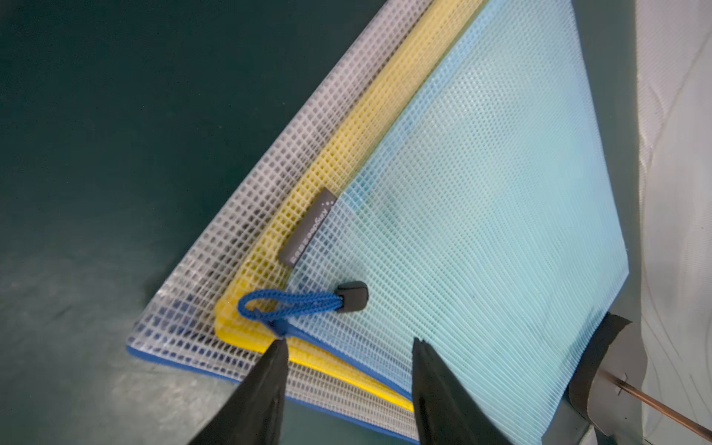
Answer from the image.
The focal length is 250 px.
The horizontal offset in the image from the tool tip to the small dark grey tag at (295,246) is 1.0 inches left.
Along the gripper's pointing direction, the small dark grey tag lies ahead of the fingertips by 1.0 inches.
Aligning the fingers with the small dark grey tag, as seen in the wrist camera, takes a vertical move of 1.2 inches up.
